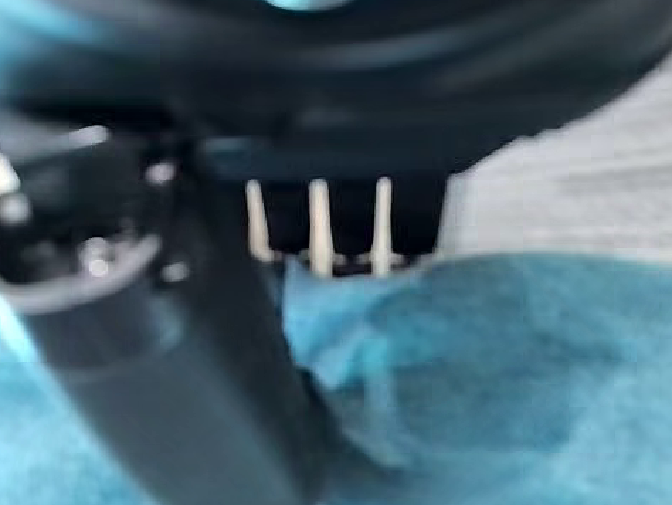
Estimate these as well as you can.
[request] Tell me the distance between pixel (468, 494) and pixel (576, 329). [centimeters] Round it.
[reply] Best guess: 5 cm.
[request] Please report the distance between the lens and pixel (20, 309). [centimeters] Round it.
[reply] I'd estimate 6 cm.
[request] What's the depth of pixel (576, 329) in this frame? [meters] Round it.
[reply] It's about 0.12 m away.
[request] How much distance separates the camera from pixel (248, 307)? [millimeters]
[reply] About 75 mm.
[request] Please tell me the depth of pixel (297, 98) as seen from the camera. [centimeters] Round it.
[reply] 6 cm, roughly.
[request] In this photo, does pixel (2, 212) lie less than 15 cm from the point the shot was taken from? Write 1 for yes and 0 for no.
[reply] 1
